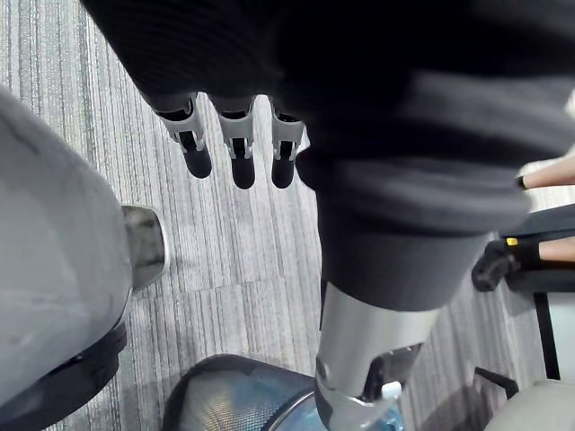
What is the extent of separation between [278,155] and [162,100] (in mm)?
73

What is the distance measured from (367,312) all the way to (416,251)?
0.021m

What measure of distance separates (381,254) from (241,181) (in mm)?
140

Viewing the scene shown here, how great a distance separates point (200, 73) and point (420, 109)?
55 mm

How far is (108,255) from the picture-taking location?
0.533 ft

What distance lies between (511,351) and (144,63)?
112.4cm

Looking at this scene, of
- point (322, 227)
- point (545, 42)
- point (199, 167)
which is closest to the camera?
point (545, 42)

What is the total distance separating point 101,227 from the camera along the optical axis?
164mm

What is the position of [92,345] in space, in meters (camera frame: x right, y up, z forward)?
(-0.102, -0.061, 0.137)

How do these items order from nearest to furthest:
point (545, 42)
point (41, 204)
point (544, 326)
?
point (545, 42) < point (41, 204) < point (544, 326)

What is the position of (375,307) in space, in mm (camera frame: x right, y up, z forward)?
(20, -21, 68)

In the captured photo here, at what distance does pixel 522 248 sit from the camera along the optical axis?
948mm

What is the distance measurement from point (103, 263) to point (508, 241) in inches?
44.44

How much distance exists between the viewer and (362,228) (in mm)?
61

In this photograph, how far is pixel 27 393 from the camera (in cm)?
10.7

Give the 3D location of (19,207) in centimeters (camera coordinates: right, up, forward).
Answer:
(-10.4, 0.6, 10.3)

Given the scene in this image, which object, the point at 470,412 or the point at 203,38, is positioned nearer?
the point at 203,38

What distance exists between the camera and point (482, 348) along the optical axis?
30.36 inches

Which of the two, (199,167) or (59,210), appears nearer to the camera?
(59,210)

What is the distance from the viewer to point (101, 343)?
5.64 inches

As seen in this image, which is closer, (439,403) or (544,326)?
(439,403)

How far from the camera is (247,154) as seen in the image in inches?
6.61

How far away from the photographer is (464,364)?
72.9 centimetres
